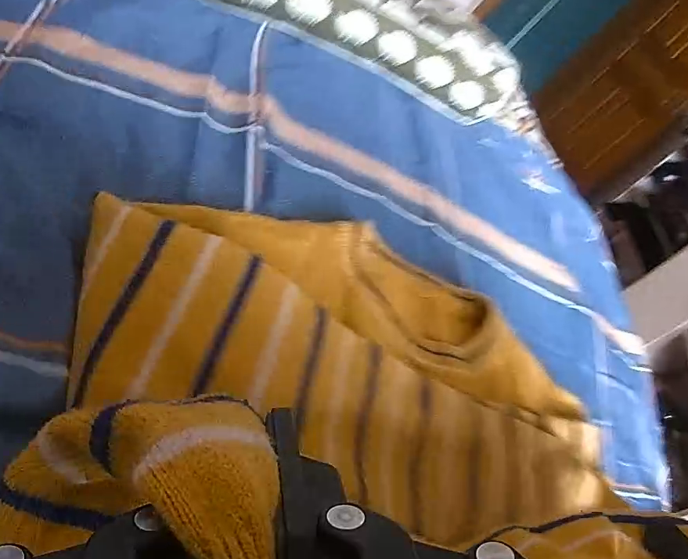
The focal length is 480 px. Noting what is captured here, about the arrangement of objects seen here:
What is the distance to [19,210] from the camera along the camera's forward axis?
0.184 metres

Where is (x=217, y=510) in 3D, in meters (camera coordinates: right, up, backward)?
(-0.022, -0.043, -0.081)

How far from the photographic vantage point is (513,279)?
0.434 m

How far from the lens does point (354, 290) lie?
0.946 feet

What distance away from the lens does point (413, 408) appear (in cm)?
25.4

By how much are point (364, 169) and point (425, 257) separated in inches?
3.27

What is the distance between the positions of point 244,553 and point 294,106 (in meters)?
0.342

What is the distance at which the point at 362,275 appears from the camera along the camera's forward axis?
29.8 cm

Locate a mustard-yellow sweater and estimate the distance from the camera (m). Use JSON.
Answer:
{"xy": [253, 313], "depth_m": 0.208}

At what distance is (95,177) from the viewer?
0.722ft

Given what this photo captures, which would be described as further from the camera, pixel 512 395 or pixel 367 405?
pixel 512 395

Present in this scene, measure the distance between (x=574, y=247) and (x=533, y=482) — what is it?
15.84 inches

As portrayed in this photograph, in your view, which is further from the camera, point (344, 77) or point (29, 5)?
point (344, 77)

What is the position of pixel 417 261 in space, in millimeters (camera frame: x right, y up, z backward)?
(54, 13, -350)

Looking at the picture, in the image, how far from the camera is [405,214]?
1.227ft

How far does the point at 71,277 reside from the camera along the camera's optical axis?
18.6 cm

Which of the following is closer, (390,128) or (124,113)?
(124,113)

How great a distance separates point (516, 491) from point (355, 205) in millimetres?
220

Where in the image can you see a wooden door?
(645, 31)
